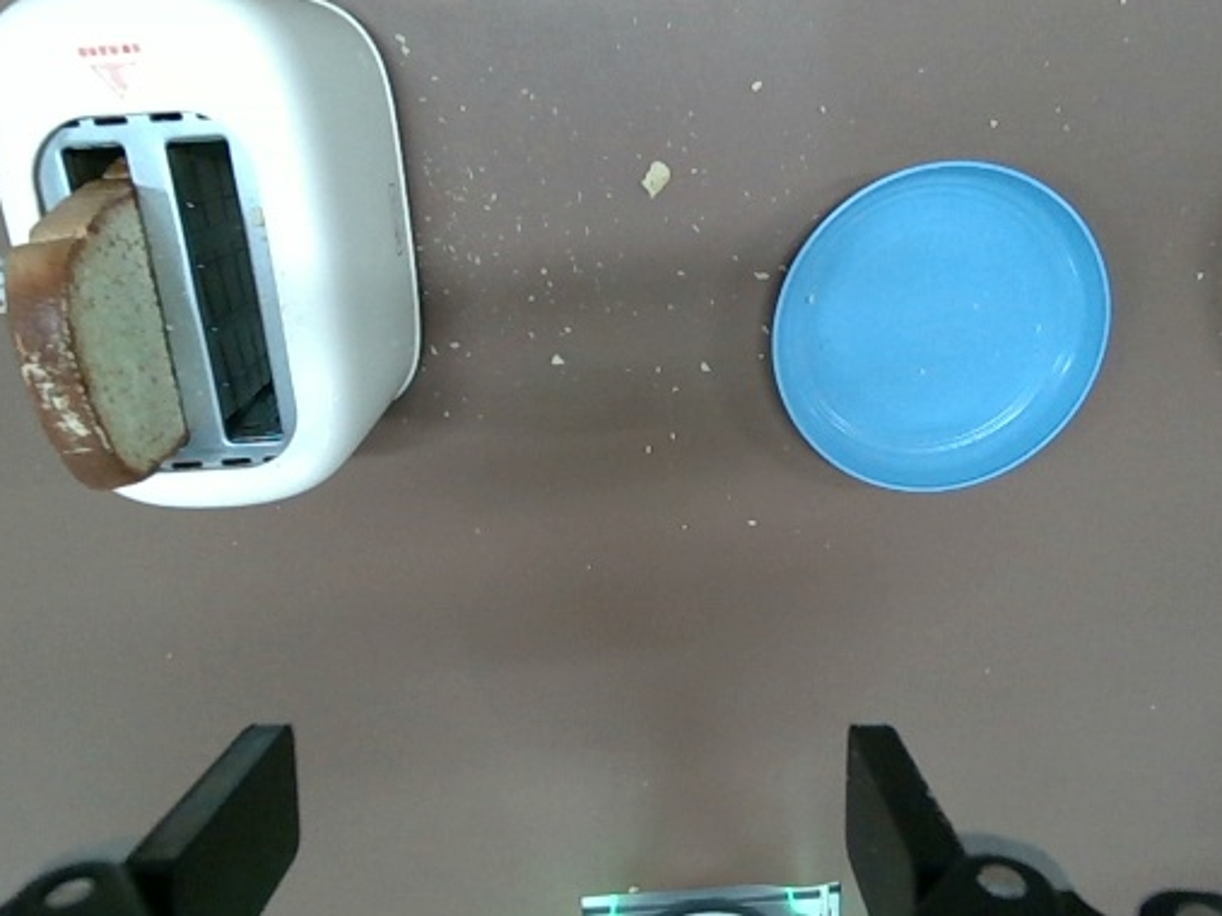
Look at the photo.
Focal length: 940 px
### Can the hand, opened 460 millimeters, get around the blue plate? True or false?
True.

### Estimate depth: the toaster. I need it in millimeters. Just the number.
362

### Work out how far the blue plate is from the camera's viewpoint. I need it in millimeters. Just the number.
562

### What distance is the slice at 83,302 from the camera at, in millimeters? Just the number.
328

